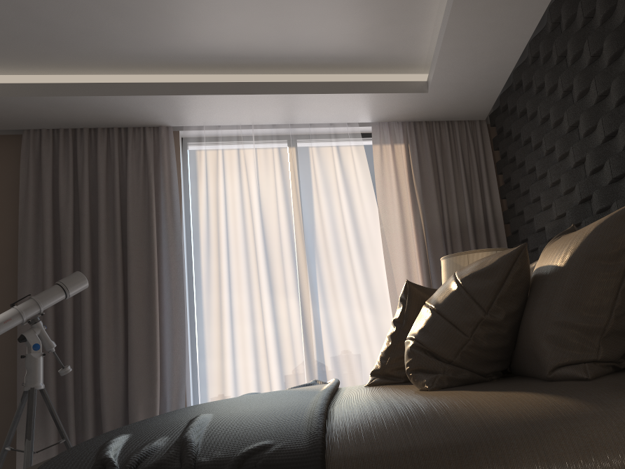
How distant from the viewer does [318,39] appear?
152 inches

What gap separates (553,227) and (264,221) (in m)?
2.07

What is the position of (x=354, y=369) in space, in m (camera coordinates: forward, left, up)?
(4.49, -0.31, -0.98)

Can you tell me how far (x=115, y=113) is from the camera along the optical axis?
4.39 meters

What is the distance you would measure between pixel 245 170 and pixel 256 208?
0.95 feet

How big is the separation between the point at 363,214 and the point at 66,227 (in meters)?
2.05

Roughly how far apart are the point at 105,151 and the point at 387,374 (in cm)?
304

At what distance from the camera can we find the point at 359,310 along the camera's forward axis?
455 cm

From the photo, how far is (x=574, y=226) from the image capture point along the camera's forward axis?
215cm

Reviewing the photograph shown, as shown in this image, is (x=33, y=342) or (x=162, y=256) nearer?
(x=33, y=342)

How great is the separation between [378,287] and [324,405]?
3186 mm

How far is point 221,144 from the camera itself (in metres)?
4.75

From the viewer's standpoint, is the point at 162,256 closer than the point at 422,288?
No

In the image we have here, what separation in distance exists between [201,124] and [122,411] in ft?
6.71

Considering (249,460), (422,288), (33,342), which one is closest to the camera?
(249,460)

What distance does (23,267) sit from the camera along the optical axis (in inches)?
173

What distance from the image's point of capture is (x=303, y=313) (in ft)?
14.7

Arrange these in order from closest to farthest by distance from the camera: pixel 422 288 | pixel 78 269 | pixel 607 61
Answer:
pixel 422 288 → pixel 607 61 → pixel 78 269

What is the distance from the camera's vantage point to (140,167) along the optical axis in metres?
4.57

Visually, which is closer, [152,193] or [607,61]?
[607,61]

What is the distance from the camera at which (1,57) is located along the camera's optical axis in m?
3.94

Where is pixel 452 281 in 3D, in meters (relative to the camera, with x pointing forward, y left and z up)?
(1.92, -0.44, -0.15)

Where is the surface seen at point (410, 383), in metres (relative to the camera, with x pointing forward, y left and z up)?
(2.22, -0.36, -0.54)
